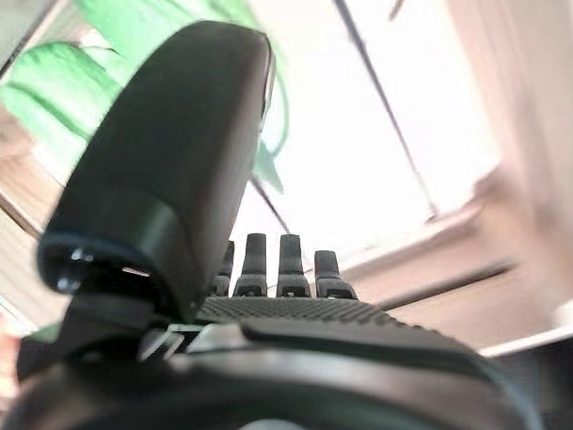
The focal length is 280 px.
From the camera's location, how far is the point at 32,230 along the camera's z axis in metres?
0.252

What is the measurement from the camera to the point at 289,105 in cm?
22.0

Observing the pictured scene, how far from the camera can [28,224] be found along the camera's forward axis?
25.2 cm

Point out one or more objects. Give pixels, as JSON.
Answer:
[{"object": "cabbage", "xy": [55, 90]}]

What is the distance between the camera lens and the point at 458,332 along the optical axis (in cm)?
17.3

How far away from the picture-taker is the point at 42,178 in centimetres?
27.3

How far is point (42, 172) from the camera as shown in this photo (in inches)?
10.74
